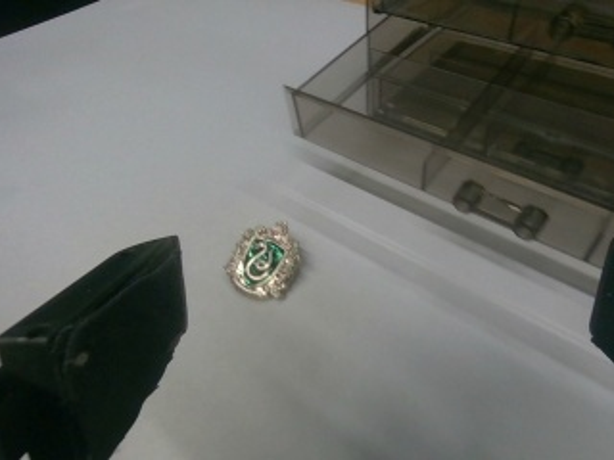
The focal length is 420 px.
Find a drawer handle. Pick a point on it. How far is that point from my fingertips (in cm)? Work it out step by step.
Where the fingertips would meet: at (377, 254), depth ≈ 11.2 cm
Drawer handle: at (524, 219), depth ≈ 15.5 cm
Ahead = object depth - fingertip depth = 15.5 - 11.2 = 4.3 cm
Right of the fingertips ≈ 5.8 cm
Down from the fingertips ≈ -1.0 cm
Distance = sqrt(ahead^2 + right^2 + down^2) = sqrt(4.3^2 + 5.8^2 + (-1.0)^2) = 7.3 cm
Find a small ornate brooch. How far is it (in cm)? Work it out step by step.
Pixel: (265, 263)
Opposite edges: (249, 293), (284, 223)
Size in pixels = sqrt((284 - 249)^2 + (293 - 223)^2) = 78 px
Actual size ≈ 3.8 cm
Distance = focal length * actual size / size in pixels = 420 * 3.8 / 78 = 20.5 cm
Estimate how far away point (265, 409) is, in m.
0.162
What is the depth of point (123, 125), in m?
0.296
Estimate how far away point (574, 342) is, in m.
0.173
